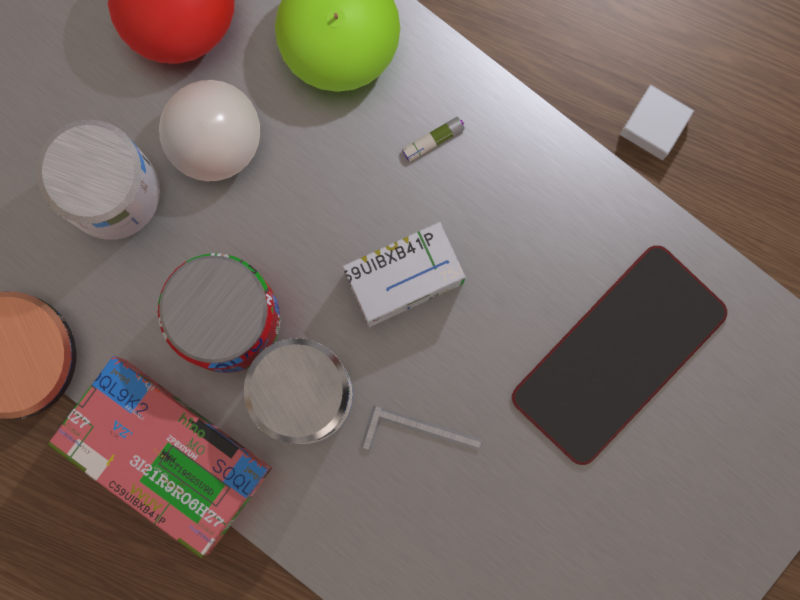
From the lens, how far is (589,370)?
1.559 metres

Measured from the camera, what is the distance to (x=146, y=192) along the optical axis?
4.915 feet

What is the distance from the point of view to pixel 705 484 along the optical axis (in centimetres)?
156.3

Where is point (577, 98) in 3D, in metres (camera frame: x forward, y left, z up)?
(1.582, -0.121, 0.138)

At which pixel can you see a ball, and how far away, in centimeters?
[209,130], 151.0 centimeters

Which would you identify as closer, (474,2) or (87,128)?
(87,128)

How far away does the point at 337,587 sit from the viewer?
5.112 ft

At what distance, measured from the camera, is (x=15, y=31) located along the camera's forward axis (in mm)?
1582

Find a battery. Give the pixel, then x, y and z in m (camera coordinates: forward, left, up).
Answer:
(433, 139), at (1.567, -0.023, 0.109)

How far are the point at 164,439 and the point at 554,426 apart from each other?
10.40 inches

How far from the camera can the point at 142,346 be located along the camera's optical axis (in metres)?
1.568

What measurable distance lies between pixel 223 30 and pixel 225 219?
0.130 metres

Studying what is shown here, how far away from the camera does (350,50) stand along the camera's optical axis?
150.9 centimetres

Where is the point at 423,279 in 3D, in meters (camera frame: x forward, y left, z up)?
(1.507, -0.015, 0.013)

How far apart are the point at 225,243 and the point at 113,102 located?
123mm

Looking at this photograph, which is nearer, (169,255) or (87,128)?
(87,128)

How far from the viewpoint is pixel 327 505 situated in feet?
5.124

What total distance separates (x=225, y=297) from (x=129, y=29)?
201 mm
